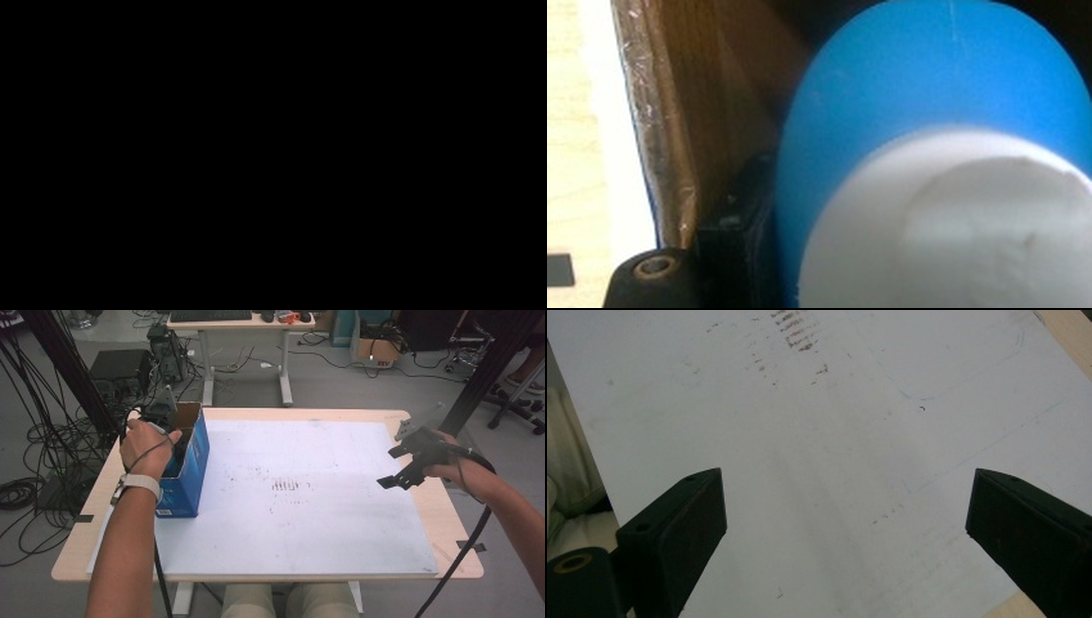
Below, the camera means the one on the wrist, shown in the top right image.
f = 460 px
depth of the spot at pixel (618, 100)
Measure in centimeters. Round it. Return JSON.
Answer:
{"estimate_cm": 27}
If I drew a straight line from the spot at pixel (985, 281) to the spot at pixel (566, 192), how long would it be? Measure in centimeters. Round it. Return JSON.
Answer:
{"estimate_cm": 29}
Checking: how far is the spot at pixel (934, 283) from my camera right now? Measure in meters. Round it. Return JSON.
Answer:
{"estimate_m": 0.05}
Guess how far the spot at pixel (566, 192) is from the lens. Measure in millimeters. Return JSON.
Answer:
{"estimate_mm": 290}
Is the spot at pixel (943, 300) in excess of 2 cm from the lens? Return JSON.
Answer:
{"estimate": true}
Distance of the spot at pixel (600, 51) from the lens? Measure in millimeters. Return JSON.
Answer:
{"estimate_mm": 264}
